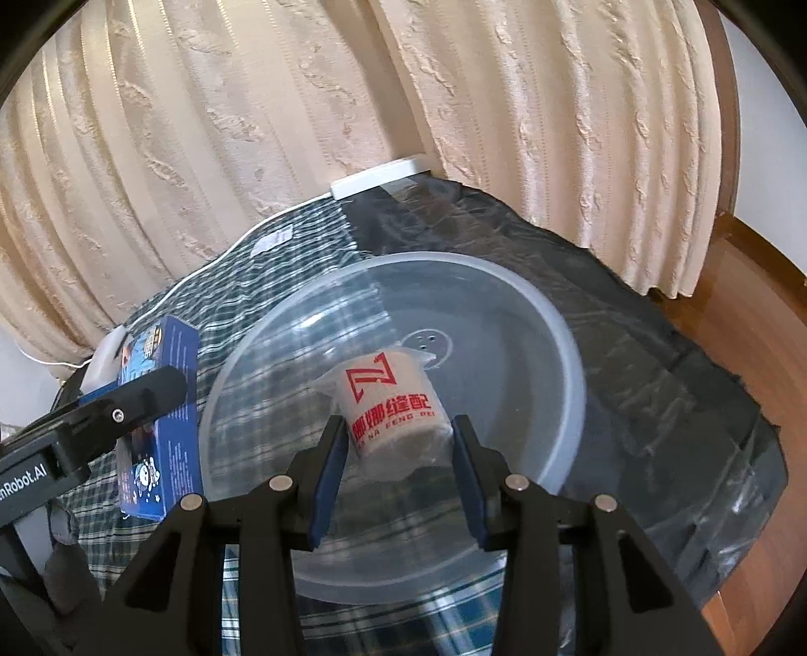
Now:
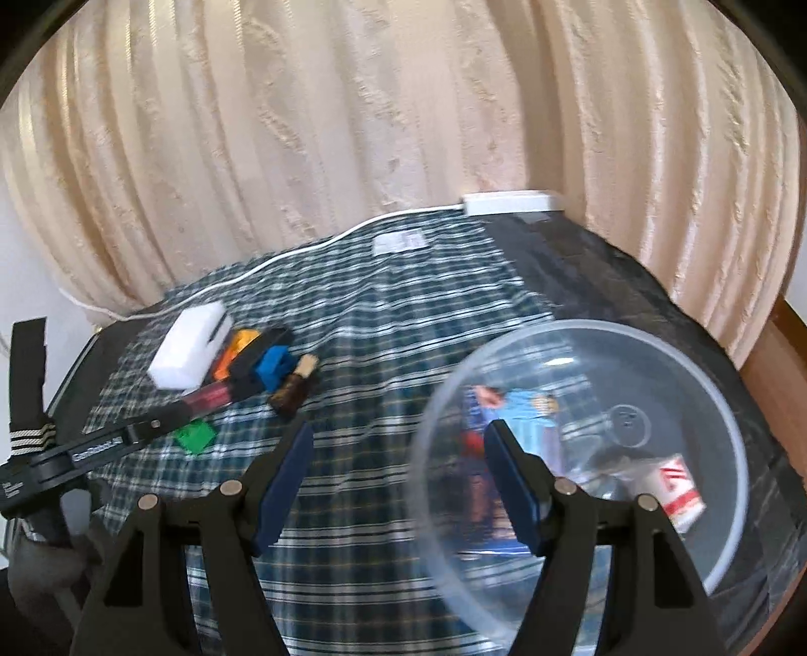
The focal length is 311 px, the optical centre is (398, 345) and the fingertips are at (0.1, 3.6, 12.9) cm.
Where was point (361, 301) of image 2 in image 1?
[228, 299]
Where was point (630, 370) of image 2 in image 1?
[433, 294]
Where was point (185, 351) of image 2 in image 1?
[98, 368]
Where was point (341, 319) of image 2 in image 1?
[211, 317]
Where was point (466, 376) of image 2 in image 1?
[273, 336]
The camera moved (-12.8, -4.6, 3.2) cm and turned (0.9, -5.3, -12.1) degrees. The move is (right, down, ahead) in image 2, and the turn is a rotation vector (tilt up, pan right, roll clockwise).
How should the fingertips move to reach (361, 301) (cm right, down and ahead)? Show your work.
In image 1: (228, 299)
Lens distortion: too large to triangulate
Depth: about 33.5 cm
Right of the camera = (x - centre x) * depth / focal length = (361 - 398) * 33.5 / 311 = -4.0 cm
Down from the camera = (y - centre y) * depth / focal length = (301 - 345) * 33.5 / 311 = -4.7 cm
Offset = (right, down, depth) - fingertips = (-4.0, -4.7, 33.5) - (0.1, 3.6, 12.9) = (-4.1, -8.3, 20.6) cm
Between the fingers? no
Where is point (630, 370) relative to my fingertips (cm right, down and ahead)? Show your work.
In image 1: (433, 294)
Lens distortion: too large to triangulate
Depth: about 19.3 cm
Right of the camera: about 18.2 cm
Down from the camera: about 2.0 cm
Offset = (right, down, depth) - fingertips = (18.2, 2.0, 19.3) - (0.1, 3.6, 12.9) = (18.1, -1.6, 6.4) cm
Between the fingers? no
